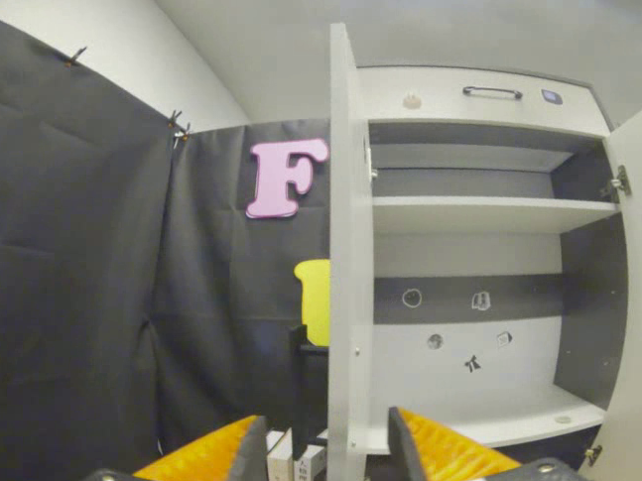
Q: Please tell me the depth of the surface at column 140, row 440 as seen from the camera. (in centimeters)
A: 68.6 cm.
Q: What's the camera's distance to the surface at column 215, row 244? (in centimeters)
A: 81.0 cm.
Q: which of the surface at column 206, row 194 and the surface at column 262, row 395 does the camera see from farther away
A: The surface at column 206, row 194.
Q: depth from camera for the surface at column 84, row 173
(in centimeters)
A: 69.0 cm.
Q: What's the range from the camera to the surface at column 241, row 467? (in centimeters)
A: 8.3 cm.
